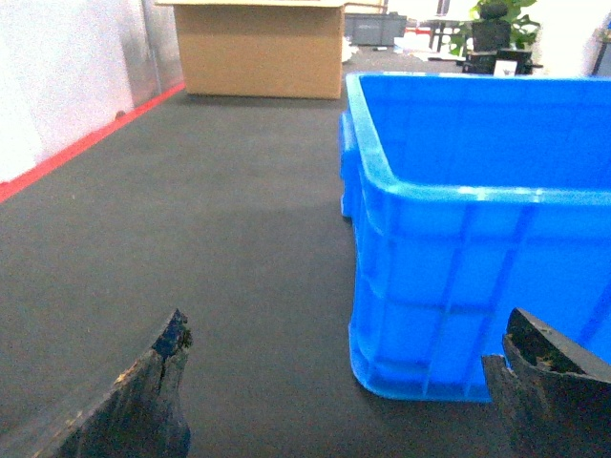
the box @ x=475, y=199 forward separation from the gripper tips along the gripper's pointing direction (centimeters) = 9.7
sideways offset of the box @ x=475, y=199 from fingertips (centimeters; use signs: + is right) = 6.9
